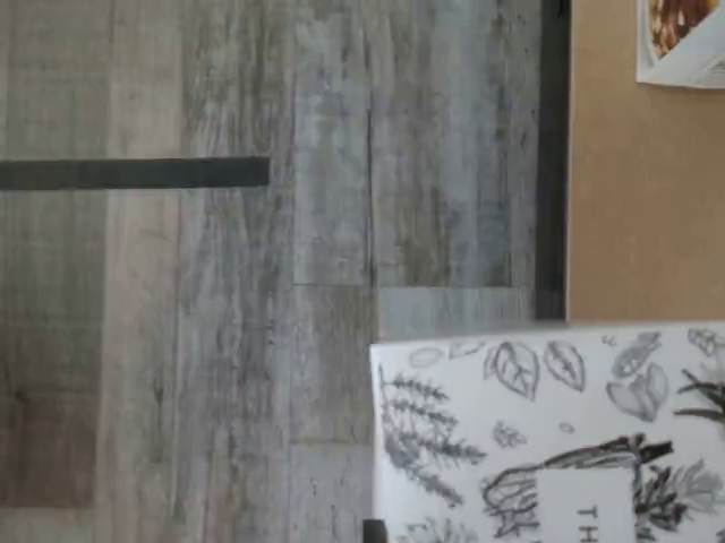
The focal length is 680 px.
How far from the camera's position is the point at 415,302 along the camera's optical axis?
42.1 cm

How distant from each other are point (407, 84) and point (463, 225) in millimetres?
96

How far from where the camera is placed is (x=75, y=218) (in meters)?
0.431

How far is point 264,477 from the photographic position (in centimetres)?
41.8

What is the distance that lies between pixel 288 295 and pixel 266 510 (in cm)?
13.1

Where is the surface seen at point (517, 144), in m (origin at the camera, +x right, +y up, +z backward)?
(0.090, 0.087, -0.425)

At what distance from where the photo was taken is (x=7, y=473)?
16.64 inches

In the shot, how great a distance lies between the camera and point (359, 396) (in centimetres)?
41.9

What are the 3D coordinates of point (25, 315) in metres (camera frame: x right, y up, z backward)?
(-0.216, -0.019, -0.429)

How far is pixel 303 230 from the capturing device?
1.393 feet

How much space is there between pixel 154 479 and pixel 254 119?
23.1cm

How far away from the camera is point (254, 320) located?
423 millimetres

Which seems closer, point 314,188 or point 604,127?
point 604,127

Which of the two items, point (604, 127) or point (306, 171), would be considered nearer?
point (604, 127)

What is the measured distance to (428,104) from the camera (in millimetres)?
428

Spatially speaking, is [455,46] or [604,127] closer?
[604,127]

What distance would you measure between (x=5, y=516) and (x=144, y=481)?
0.292 ft

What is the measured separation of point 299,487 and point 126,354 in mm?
135

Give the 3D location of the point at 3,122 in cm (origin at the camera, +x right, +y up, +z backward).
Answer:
(-23.4, 10.2, -43.6)

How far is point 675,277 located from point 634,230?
3.1cm

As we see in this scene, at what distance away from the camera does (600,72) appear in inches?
13.82
